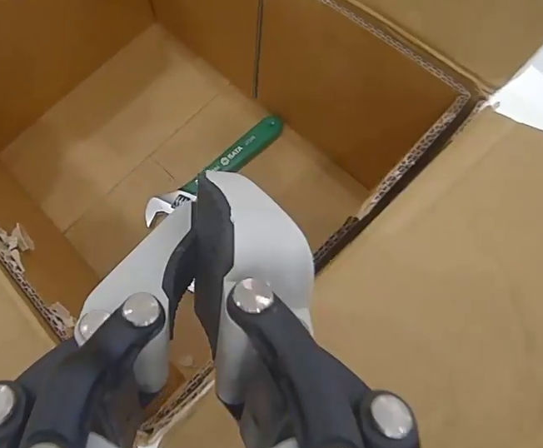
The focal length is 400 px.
**The point at 261,97 farther than the point at 34,328 by?**
18.5 centimetres

**camera-to-point at 145,160 minus camera-to-point at 490,248?**
18.9 centimetres

**Depth check: which is nearer the camera, the point at 348,68 or the point at 292,146?**
the point at 348,68

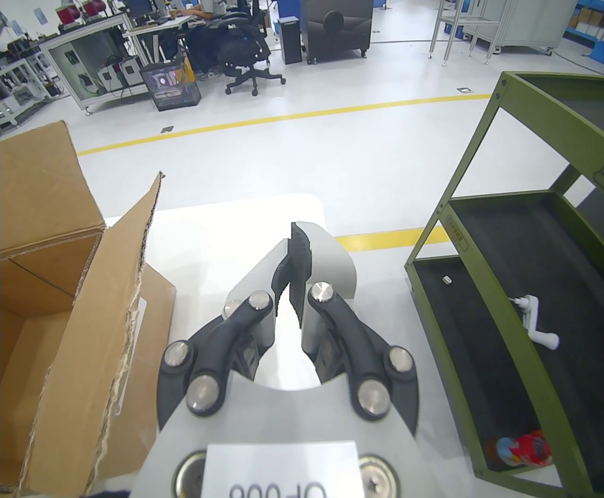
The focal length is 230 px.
**Depth check: which is nearer the camera, the point at 331,344 or the point at 167,38?**
the point at 331,344

